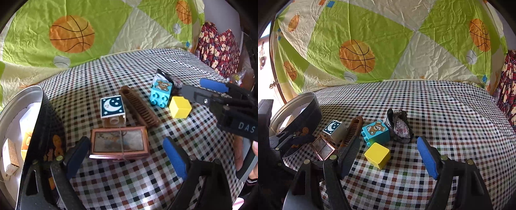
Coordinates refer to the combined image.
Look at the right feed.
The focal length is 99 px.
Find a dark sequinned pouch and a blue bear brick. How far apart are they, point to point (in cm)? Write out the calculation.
Dark sequinned pouch: pixel (399, 127), depth ≈ 16.5 cm
Blue bear brick: pixel (376, 130), depth ≈ 16.3 cm
Difference across the image ≈ 3.9 cm
Depth difference = 16.5 − 16.3 = 0.2 cm
Distance = √(difference across the image² + depth difference²) = √(3.9² + 0.2²) = 3.9 cm
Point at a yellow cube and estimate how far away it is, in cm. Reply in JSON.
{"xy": [378, 155], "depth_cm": 13.2}
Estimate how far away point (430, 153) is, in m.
0.079
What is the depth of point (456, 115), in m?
0.210
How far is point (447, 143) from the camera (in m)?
0.155
